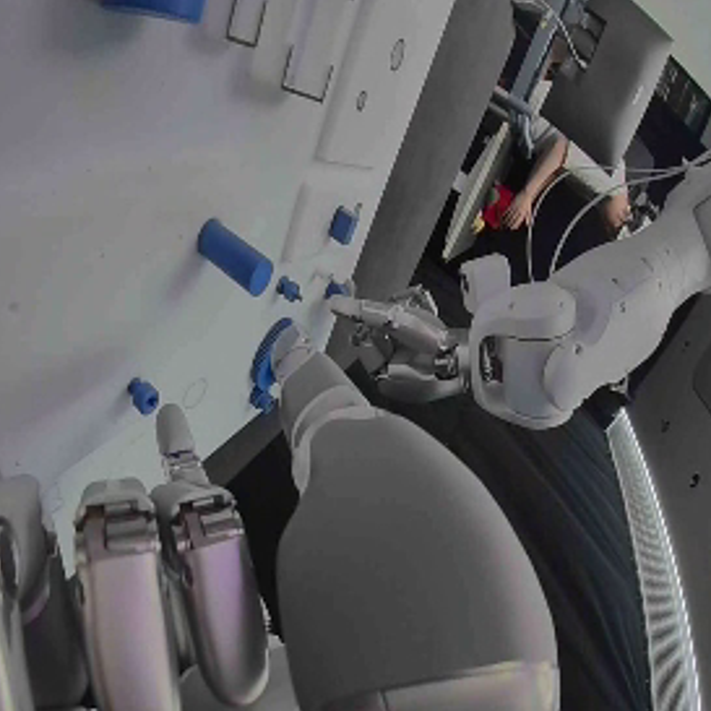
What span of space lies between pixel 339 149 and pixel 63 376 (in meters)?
0.217

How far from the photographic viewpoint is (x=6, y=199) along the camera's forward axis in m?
0.070

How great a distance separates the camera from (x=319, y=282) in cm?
35.3

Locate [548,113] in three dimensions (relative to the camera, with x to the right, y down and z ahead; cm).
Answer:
(87.0, -87.5, 136.7)

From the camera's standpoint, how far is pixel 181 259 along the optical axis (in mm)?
155

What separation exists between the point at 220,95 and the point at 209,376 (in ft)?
0.527

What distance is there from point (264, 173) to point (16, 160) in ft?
0.457

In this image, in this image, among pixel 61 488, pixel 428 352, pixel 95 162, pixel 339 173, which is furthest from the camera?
pixel 428 352

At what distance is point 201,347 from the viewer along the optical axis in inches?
8.23

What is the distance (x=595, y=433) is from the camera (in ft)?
7.646

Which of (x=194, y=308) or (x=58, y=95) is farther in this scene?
(x=194, y=308)

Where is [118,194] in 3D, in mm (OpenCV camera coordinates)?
(-86, -54, 110)

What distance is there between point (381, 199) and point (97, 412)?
355mm

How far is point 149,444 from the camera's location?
0.210m

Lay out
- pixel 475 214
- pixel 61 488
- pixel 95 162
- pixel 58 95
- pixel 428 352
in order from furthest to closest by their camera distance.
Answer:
1. pixel 475 214
2. pixel 428 352
3. pixel 61 488
4. pixel 95 162
5. pixel 58 95

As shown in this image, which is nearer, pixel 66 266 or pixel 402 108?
pixel 66 266

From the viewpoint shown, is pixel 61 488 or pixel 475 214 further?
pixel 475 214

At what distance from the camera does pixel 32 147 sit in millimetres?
73

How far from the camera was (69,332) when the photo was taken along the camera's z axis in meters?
0.108

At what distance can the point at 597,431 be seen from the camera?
7.878ft

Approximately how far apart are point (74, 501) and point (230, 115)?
0.643 ft

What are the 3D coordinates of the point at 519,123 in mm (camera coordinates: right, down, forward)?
(721, -810, 1372)

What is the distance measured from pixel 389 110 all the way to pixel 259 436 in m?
0.324
